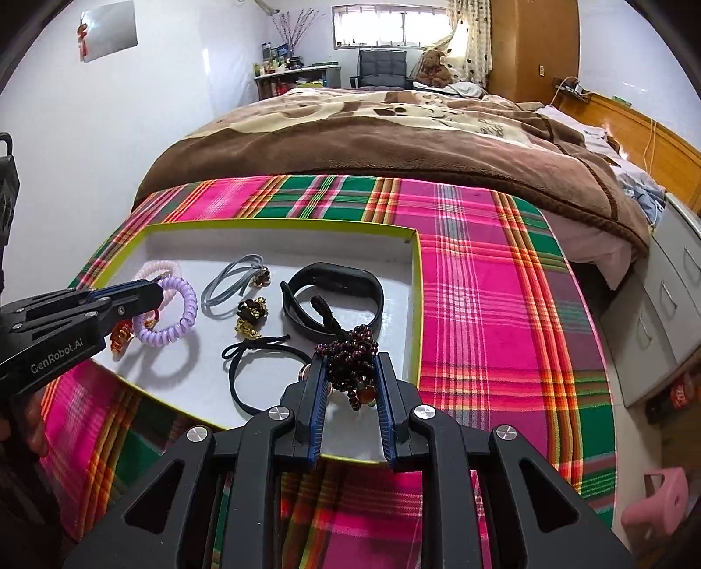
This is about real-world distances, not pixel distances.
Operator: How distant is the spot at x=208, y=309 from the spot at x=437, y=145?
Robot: 63.8 centimetres
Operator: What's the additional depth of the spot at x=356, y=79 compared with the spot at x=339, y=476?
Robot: 180.9 centimetres
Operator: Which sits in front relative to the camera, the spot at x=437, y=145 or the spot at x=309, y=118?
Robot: the spot at x=437, y=145
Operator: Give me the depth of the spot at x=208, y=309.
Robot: 18.2 centimetres
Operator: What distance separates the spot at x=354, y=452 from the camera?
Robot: 11.7 centimetres
